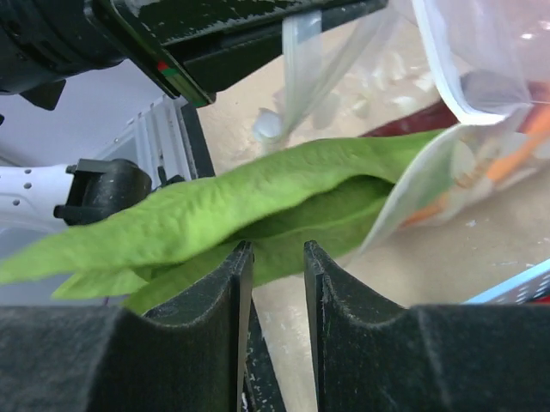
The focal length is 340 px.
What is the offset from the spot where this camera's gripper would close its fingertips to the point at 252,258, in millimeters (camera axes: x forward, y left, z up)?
(-15, 10, -3)

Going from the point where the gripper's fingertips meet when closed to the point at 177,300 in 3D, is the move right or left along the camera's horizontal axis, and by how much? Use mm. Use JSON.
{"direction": "left", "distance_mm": 24}

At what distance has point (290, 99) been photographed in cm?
12.9

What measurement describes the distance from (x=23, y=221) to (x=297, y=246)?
0.294 m

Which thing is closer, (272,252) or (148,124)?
(272,252)

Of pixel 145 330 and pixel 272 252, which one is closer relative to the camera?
pixel 145 330

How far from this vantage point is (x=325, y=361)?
8.1cm

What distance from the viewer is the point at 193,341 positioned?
0.167ft

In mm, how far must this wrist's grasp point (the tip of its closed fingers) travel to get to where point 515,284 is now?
150

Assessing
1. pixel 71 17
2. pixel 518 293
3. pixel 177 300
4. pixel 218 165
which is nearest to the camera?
pixel 177 300

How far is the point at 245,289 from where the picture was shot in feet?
0.379

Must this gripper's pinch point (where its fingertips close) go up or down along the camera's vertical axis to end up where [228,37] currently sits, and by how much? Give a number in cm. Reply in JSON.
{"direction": "up", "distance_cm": 7.9}

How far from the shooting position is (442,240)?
11.94 inches

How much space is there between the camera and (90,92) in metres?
0.549

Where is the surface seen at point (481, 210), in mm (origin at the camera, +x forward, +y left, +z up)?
(298, -179, 0)

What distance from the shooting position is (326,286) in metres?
0.092

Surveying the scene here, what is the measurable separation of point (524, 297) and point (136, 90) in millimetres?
599

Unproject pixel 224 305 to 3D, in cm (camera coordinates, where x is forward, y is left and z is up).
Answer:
(8.0, 1.3, -2.3)

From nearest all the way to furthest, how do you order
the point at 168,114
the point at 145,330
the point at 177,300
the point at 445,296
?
the point at 145,330 → the point at 177,300 → the point at 445,296 → the point at 168,114

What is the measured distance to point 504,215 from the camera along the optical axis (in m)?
0.288

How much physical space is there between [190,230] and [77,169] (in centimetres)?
23.7

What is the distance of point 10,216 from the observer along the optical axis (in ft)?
1.032

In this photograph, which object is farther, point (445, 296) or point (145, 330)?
point (445, 296)

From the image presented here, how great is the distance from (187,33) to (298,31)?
0.128 ft

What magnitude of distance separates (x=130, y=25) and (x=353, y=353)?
0.123 m

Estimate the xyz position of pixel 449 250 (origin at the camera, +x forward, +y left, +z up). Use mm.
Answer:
(297, -150, -35)

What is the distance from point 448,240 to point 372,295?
25.1 centimetres
